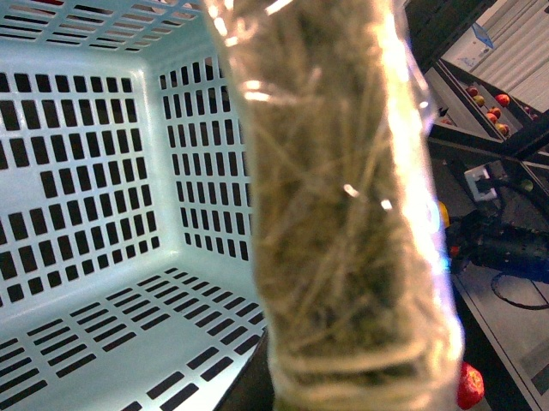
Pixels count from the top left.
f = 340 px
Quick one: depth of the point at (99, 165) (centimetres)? 28.9 cm
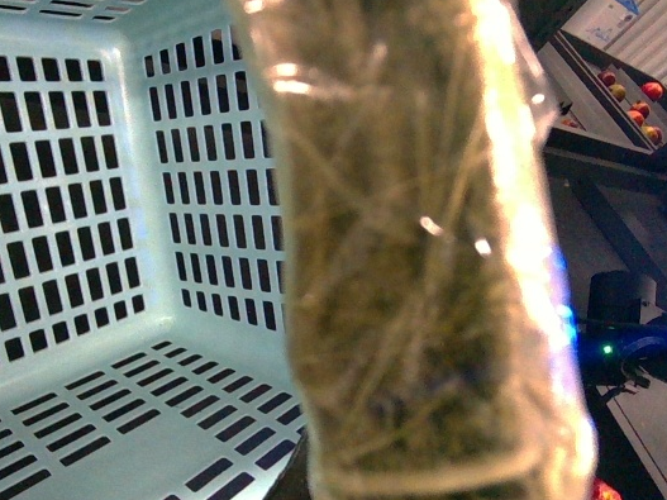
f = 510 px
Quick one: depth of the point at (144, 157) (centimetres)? 31.9 cm
